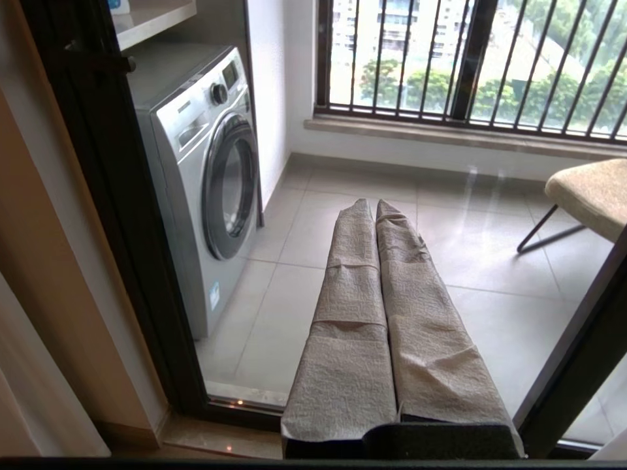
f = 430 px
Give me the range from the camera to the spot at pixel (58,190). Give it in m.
Approx. 0.720 meters.
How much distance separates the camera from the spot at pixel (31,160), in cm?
Approx. 66.0 centimeters.
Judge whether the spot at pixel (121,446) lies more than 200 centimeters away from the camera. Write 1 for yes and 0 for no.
0
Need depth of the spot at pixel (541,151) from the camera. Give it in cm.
Approx. 207.3 centimeters.
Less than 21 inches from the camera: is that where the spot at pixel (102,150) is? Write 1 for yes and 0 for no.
0
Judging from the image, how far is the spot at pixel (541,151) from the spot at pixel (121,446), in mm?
Approx. 2134 millimeters.
